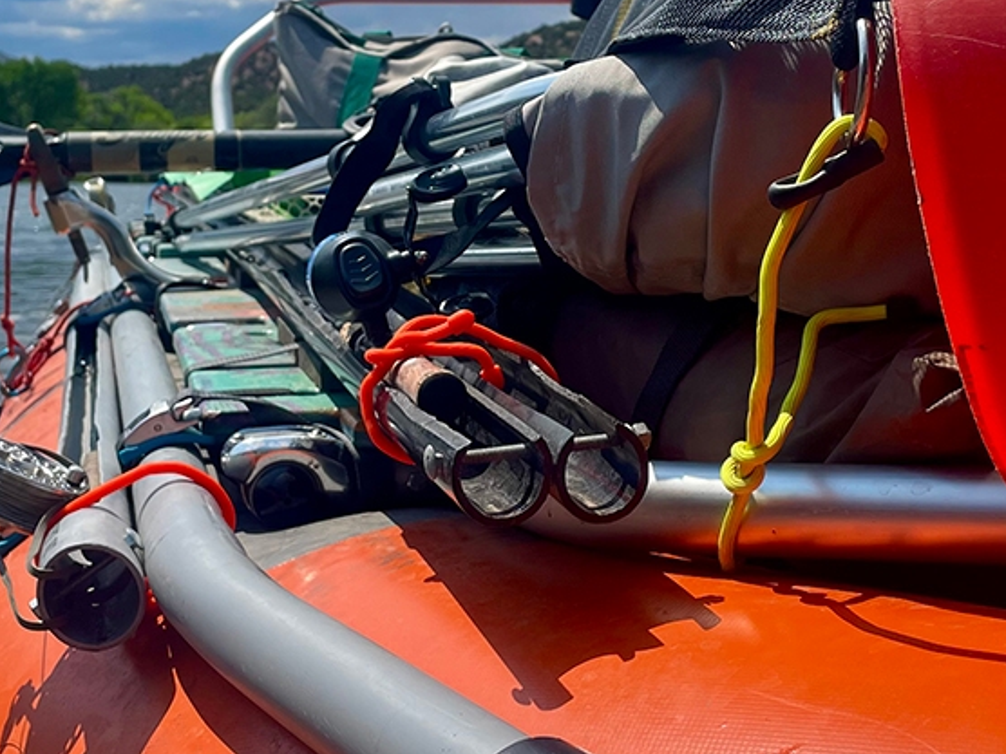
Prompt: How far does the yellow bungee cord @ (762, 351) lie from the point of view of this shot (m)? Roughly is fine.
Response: 0.58 m

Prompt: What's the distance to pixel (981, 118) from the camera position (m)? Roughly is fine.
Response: 0.47 m

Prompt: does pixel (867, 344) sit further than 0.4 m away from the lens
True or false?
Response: true

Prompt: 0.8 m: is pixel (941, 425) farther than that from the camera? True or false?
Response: false

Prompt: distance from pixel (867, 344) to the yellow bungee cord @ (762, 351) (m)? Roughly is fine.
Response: 0.09 m

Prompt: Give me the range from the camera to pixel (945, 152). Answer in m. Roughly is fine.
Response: 0.47 m

